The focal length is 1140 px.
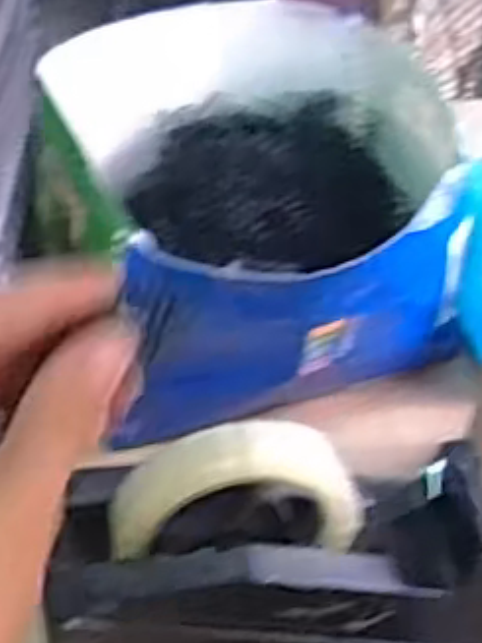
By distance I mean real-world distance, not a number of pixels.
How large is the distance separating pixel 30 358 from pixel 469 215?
383 mm

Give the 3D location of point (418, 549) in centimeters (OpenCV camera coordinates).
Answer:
(7.8, 10.1, 50.1)

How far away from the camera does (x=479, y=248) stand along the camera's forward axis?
63.2 cm

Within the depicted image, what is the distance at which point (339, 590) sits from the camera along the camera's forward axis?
18.26 inches

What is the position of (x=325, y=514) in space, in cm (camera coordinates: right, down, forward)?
(3.6, 8.1, 47.9)

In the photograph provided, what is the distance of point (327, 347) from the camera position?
58.7cm

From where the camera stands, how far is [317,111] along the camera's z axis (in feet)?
2.400

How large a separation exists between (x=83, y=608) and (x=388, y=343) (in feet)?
0.855

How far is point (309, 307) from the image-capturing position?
21.92 inches

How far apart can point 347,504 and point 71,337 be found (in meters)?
0.226

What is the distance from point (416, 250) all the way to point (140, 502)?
8.01 inches

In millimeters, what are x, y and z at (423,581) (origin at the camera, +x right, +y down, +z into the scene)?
(81, 115, 500)

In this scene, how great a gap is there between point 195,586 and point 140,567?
0.079ft

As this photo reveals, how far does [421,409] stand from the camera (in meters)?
0.616

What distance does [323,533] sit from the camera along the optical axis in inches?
19.03

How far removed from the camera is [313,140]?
750 mm

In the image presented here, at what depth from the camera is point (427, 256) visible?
0.588 meters
